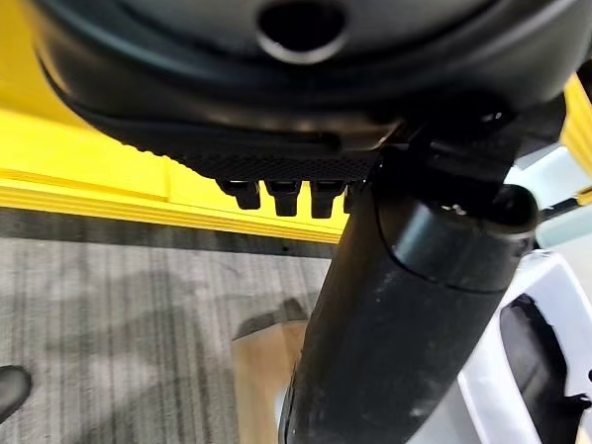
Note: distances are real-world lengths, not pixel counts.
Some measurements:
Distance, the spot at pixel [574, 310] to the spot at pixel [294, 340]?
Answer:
About 40.3 centimeters.
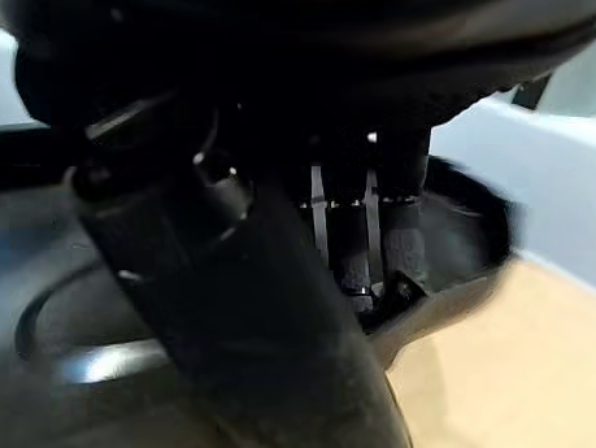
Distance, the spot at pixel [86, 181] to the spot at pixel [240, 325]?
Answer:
About 3.5 centimeters.
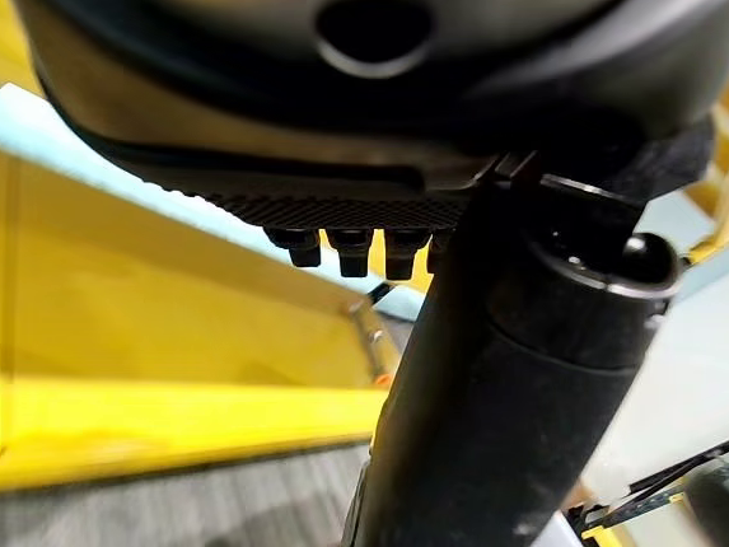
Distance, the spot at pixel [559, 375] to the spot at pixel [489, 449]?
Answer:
About 2.2 centimeters.
